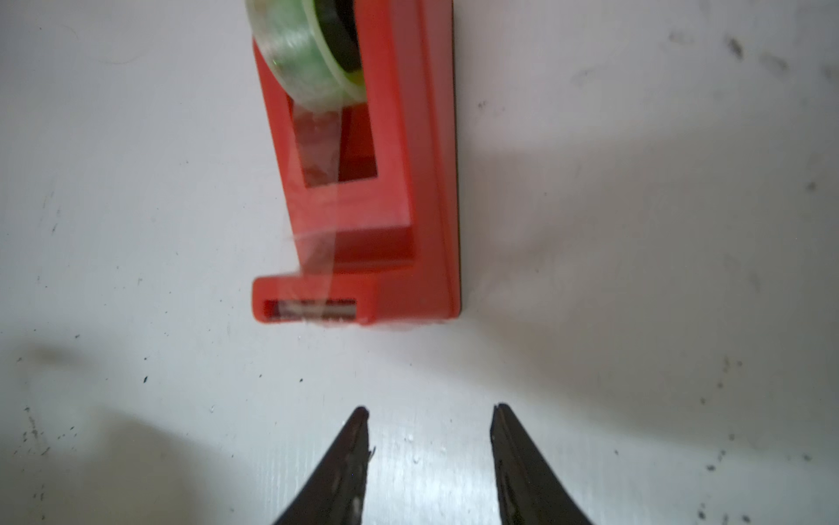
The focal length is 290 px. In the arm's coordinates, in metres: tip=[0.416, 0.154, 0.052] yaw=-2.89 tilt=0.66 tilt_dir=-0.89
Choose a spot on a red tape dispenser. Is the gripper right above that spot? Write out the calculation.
Red tape dispenser: at (354, 64)
Spot straight below the gripper: (453, 388)
Offset right in the image ~ -0.019 m
Offset up in the image ~ 0.110 m
Image right, in the arm's axes = (cos(yaw), sin(yaw)) = (cos(-2.89), sin(-2.89)) = (-0.969, -0.249)
Image up, in the arm's axes = (-sin(yaw), cos(yaw)) = (0.249, -0.969)
Move = offset right * image right + offset up * image up = -0.019 * (-0.969, -0.249) + 0.110 * (0.249, -0.969) = (0.046, -0.102) m
Goal = tip + move = (0.416, 0.154) + (0.046, -0.102) = (0.462, 0.052) m
Distance to move = sqrt(0.046**2 + (-0.102)**2) = 0.112 m
Lined up (within 0.02 m)? 0.112 >= 0.02, so no
